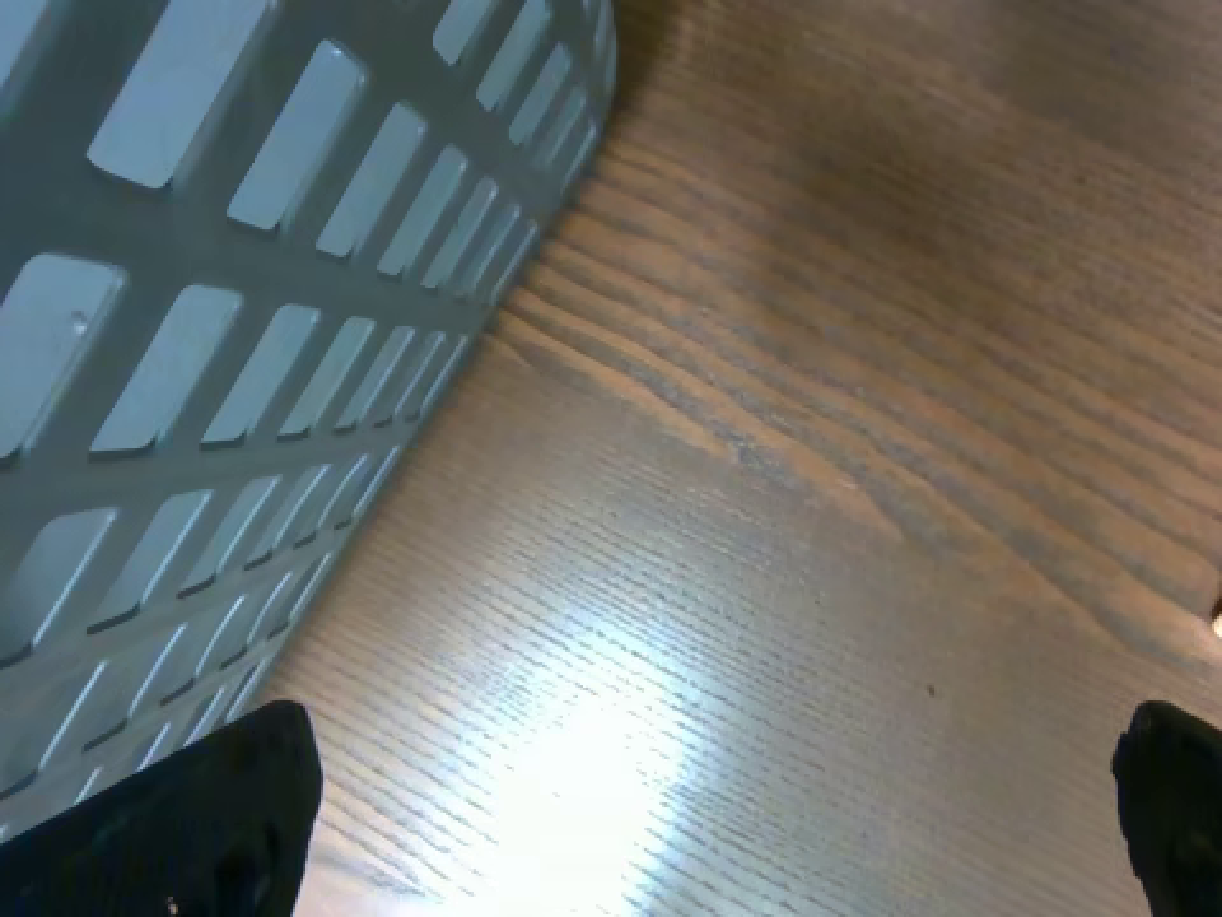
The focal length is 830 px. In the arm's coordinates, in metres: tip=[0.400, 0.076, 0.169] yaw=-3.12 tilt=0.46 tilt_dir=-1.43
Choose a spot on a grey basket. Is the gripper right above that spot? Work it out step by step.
Grey basket: at (230, 189)
Going straight down, the gripper lands at: (737, 562)
Offset right in the picture: about -0.065 m
Offset up in the picture: about 0.070 m
Picture right, in the arm's axes = (cos(yaw), sin(yaw)) = (cos(-3.12), sin(-3.12)) = (-1.000, -0.022)
Picture up, in the arm's axes = (-sin(yaw), cos(yaw)) = (0.022, -1.000)
Move = offset right * picture right + offset up * picture up = -0.065 * (-1.000, -0.022) + 0.070 * (0.022, -1.000) = (0.067, -0.069) m
Goal = tip + move = (0.400, 0.076) + (0.067, -0.069) = (0.467, 0.007) m
Length of the move = sqrt(0.067^2 + (-0.069)^2) = 0.096 m
Lined up (within 0.02 m)? 0.096 >= 0.02, so no
